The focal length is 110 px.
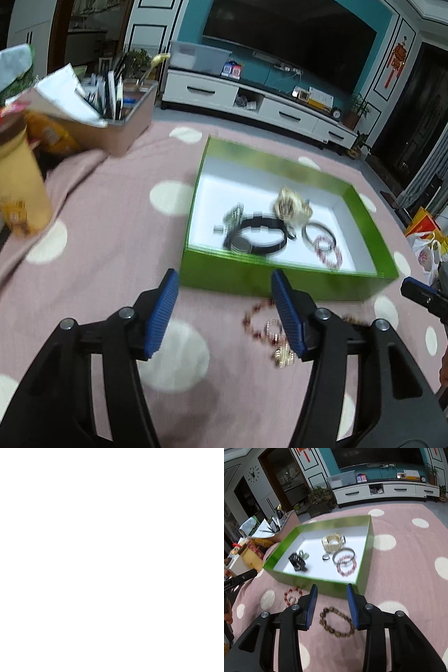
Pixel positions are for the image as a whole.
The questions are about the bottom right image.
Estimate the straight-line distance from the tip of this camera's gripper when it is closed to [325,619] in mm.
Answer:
98

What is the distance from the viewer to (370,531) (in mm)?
229

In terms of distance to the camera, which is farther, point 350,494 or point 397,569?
point 350,494

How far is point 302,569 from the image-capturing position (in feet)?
0.947

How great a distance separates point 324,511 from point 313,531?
150.4 cm

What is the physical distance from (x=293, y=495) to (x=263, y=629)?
3.526 meters

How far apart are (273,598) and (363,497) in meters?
1.808

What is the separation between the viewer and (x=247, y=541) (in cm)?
38.8

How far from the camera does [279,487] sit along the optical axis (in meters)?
1.935

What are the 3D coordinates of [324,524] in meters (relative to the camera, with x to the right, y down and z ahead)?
(-0.037, -0.114, 0.328)

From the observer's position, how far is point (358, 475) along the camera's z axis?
4.275ft

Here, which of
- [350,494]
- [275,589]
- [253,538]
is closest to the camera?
[275,589]

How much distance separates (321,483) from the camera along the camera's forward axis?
166.2 centimetres

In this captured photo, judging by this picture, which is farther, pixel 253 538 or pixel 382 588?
pixel 253 538

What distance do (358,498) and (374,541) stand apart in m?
1.602

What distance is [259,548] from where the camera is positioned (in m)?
0.452

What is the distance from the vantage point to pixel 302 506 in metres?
3.080

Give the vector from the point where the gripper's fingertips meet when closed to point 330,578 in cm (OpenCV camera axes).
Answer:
(-0.9, 0.6, 11.9)

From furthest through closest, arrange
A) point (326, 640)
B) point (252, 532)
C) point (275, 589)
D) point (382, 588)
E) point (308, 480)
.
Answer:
point (308, 480)
point (252, 532)
point (275, 589)
point (382, 588)
point (326, 640)

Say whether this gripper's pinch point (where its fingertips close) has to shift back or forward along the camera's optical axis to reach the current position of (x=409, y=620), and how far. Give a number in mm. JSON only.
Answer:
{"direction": "back", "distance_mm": 73}

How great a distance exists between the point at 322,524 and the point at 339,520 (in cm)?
6.1

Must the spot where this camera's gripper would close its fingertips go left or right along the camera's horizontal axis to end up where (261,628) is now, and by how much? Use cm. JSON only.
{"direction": "left", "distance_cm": 4.7}

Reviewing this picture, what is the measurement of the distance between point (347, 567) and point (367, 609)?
177mm

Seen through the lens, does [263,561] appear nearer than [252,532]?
Yes

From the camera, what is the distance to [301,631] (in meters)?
0.175

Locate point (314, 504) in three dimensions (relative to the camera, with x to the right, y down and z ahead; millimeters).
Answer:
(-406, -1055, 1781)

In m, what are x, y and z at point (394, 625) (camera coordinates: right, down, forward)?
(0.047, 0.051, 0.062)
